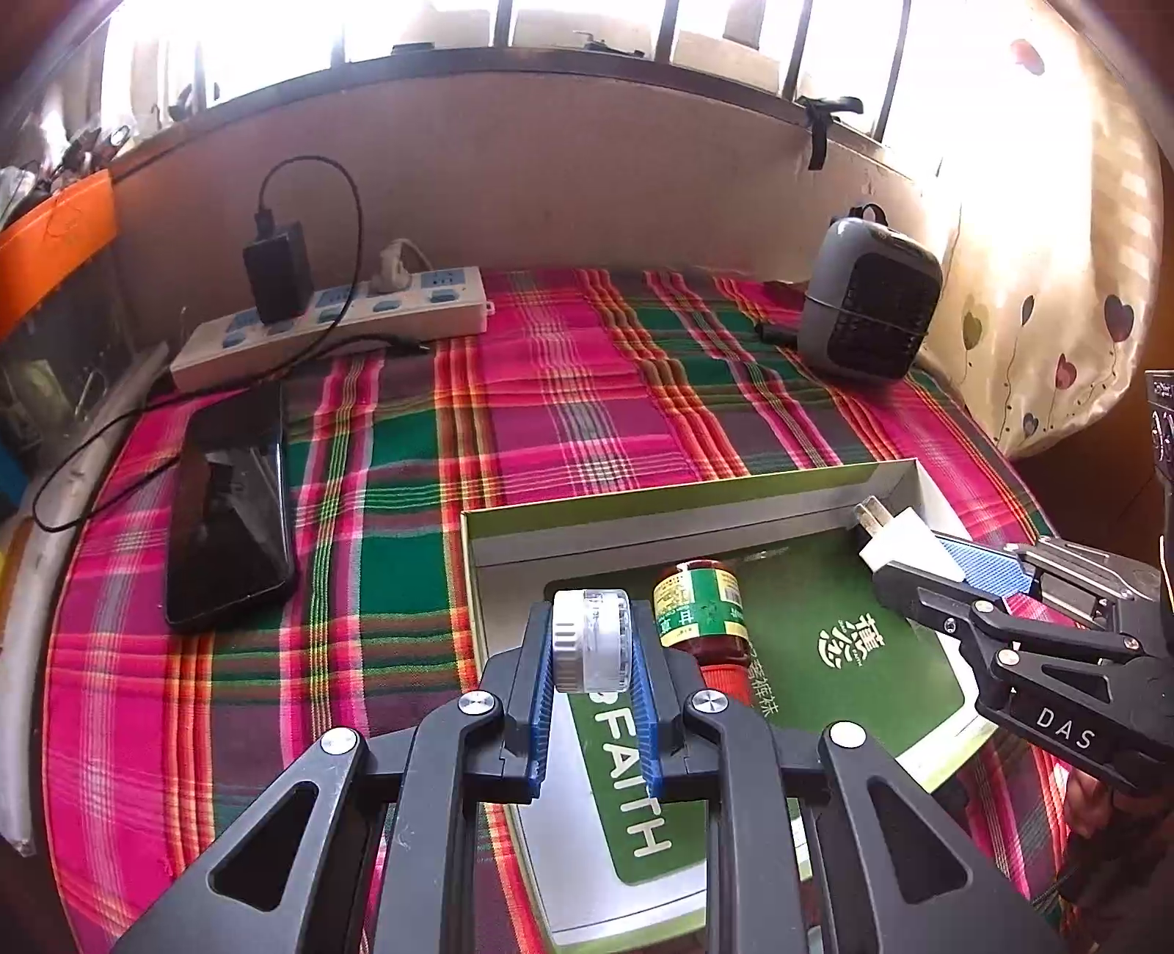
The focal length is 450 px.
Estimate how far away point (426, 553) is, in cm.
18.0
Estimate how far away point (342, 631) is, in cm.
15.1
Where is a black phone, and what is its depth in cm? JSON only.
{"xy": [230, 541], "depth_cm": 15.9}
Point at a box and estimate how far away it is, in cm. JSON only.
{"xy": [605, 882], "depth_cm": 10.4}
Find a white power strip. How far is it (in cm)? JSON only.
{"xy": [446, 303], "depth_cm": 27.8}
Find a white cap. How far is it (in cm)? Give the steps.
Location: (588, 621)
Endpoints: (552, 641), (631, 640)
Size in pixels = √((631 − 552)² + (641 − 640)²) = 79 px
Actual size ≈ 1.8 cm
Distance from the camera = focal length × actual size / size in pixels = 450 × 1.8 / 79 = 10.3 cm
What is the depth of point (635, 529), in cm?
18.0
